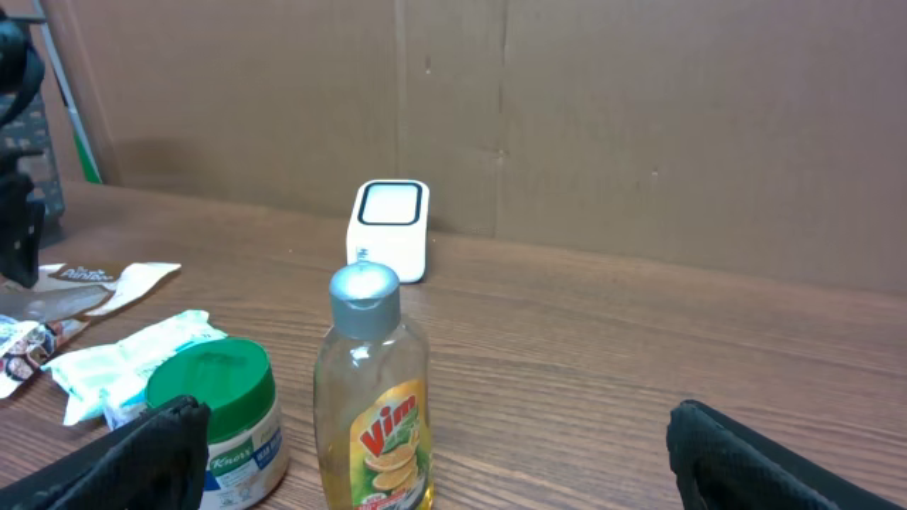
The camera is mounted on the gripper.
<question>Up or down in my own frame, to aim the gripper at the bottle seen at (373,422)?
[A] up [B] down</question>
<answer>B</answer>
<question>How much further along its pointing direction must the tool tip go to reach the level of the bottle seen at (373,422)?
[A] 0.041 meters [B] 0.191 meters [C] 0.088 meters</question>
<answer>C</answer>
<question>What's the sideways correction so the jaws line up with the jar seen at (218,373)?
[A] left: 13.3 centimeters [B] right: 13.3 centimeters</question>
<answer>A</answer>
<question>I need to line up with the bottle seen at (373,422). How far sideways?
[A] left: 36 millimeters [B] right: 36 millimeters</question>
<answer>A</answer>
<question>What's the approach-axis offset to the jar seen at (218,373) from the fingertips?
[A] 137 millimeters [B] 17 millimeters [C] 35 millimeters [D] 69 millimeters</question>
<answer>A</answer>
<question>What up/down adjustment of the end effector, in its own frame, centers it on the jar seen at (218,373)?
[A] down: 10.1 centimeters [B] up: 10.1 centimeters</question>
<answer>A</answer>
